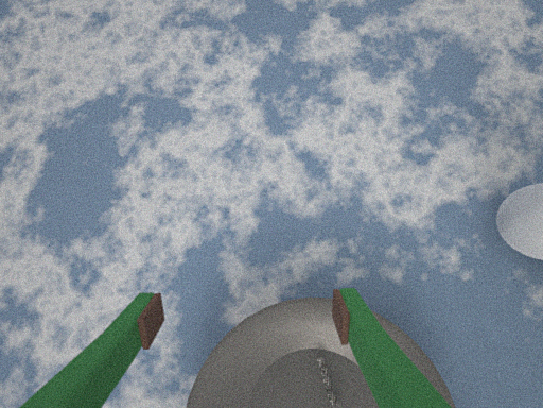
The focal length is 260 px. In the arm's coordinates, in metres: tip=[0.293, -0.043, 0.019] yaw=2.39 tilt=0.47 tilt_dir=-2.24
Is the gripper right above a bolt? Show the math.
Bolt: at (328, 384)
Where the gripper would land: (262, 282)
Offset right in the picture ≈ 0.040 m
Offset up in the picture ≈ -0.059 m
Picture right, in the arm's axes = (cos(yaw), sin(yaw)) = (cos(2.39), sin(2.39)) = (-0.731, 0.683)
Picture up, in the arm's axes = (-sin(yaw), cos(yaw)) = (-0.683, -0.731)
Move = offset right × picture right + offset up × picture up = 0.040 × (-0.731, 0.683) + (-0.059) × (-0.683, -0.731) = (0.011, 0.070) m
New position = tip + move = (0.293, -0.043) + (0.011, 0.070) = (0.304, 0.027) m
Length of the move = √(0.011² + 0.070²) = 0.071 m
Lined up (within 0.02 m)? 0.071 ≥ 0.02, so no
